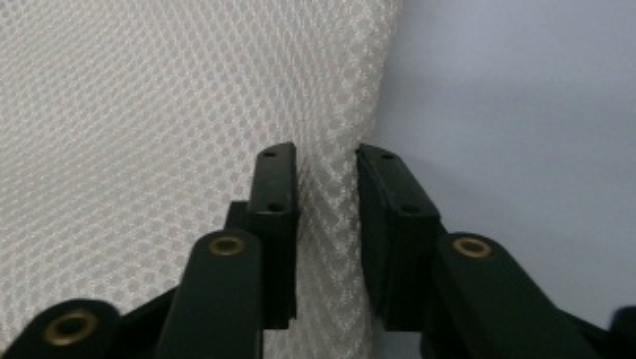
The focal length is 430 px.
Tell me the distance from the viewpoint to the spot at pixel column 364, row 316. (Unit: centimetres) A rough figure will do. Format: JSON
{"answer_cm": 9}

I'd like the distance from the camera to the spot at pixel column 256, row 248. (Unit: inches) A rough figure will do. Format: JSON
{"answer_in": 3}

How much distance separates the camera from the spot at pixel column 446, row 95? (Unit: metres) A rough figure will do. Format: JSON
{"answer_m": 0.12}

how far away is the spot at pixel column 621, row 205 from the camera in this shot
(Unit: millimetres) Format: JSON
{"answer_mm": 109}

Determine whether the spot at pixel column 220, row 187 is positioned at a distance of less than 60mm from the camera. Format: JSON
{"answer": false}

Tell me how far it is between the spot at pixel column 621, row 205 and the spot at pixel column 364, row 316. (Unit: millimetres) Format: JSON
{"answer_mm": 71}

